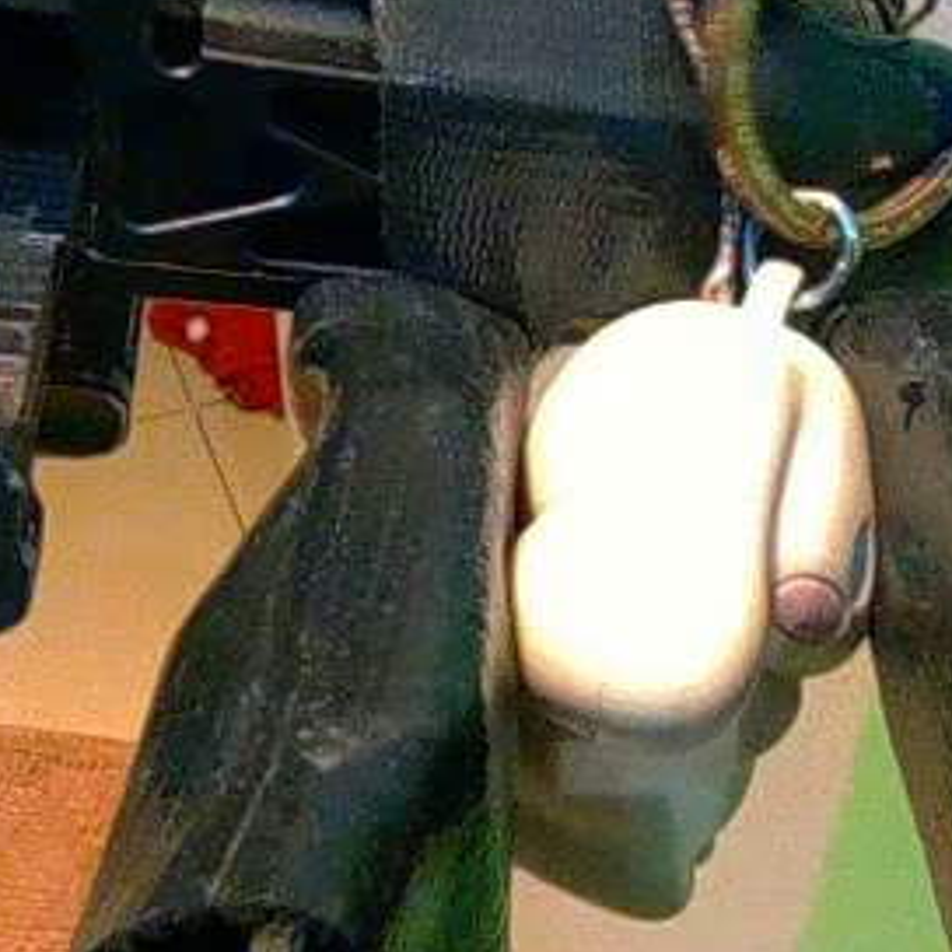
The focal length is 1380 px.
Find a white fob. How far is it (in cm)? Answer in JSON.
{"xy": [694, 544], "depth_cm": 7.7}
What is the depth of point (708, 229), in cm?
10.3
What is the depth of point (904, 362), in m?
0.087
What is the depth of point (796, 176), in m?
0.104
